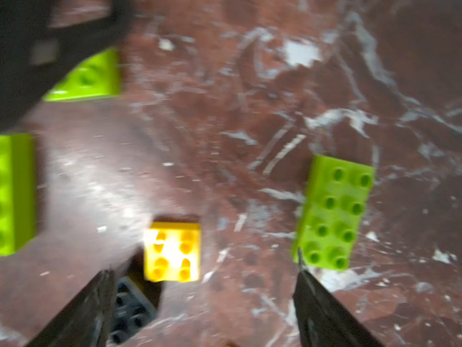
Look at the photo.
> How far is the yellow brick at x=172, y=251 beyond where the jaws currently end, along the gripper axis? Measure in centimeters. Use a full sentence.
The forward offset of the yellow brick at x=172, y=251 from the gripper's fingertips along the gripper's pointing direction is 3.7 centimeters.
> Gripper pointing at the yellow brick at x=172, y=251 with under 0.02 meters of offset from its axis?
no
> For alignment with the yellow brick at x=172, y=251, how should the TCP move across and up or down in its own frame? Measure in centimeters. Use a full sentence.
The sideways and vertical offset from the gripper's axis to the yellow brick at x=172, y=251 is 2.0 centimeters left and 2.9 centimeters down.
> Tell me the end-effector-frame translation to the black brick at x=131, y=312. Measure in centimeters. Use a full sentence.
In the gripper frame, the offset from the fingertips to the black brick at x=131, y=312 is 4.2 centimeters left, 5.4 centimeters down and 1.8 centimeters forward.
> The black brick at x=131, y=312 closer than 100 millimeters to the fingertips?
yes
